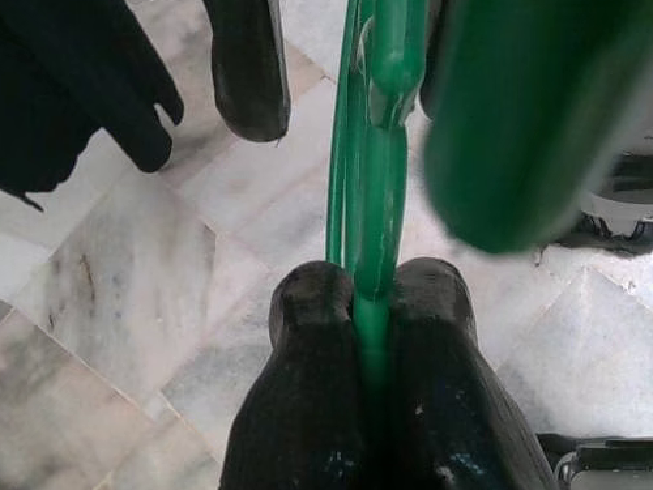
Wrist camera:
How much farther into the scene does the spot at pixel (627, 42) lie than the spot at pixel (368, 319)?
2.4 centimeters
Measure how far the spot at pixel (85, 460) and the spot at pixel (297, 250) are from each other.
48.6 centimeters
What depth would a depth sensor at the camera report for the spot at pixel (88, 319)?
86.3 centimeters
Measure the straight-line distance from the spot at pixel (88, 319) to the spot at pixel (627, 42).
90.0 centimeters
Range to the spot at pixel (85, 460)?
83.0 centimeters
